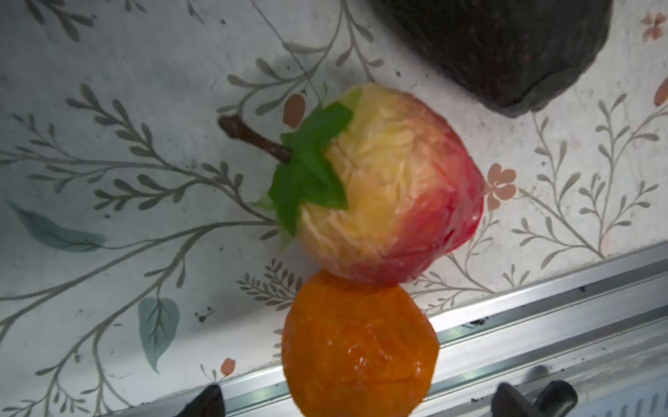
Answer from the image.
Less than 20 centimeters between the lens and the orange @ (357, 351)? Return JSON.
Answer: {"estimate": true}
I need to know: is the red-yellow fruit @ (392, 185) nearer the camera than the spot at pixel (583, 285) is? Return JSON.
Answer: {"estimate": true}
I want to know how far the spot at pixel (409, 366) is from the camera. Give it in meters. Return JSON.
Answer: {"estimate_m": 0.090}
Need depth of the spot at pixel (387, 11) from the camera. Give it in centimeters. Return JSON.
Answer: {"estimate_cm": 10.4}
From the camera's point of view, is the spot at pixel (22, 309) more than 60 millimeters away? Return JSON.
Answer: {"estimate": true}
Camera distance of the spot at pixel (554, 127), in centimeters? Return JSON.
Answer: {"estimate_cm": 12.0}
